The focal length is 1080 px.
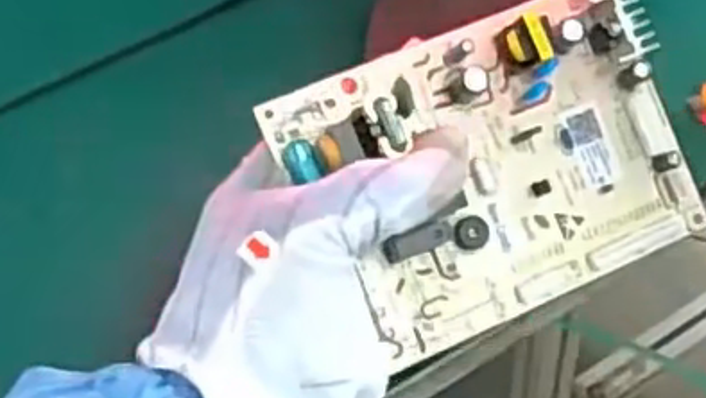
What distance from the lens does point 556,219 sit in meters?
0.381

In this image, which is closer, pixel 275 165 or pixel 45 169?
pixel 275 165

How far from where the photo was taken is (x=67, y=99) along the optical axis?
49.5 cm

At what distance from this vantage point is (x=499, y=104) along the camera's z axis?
1.256ft

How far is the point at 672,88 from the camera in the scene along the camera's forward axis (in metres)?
0.498

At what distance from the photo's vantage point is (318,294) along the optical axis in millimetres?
324

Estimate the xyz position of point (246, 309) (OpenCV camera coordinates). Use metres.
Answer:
(-0.031, 0.032, 0.314)

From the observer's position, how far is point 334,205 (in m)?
0.327

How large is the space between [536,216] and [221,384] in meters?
0.134

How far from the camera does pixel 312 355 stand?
32.4 centimetres

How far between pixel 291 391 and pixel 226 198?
0.070 m

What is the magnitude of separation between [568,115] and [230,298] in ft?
0.478

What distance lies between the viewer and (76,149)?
0.485 m

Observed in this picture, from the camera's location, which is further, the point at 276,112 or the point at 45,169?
the point at 45,169

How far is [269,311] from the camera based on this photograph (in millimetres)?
314

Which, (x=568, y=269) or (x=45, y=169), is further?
(x=45, y=169)

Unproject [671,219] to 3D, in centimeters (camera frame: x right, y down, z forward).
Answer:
(11.6, 0.7, 38.8)

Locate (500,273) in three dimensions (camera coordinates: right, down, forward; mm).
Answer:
(52, 26, 376)

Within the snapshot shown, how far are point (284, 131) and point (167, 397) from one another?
0.102 metres

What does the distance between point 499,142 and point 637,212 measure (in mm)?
57

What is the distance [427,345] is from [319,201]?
72mm
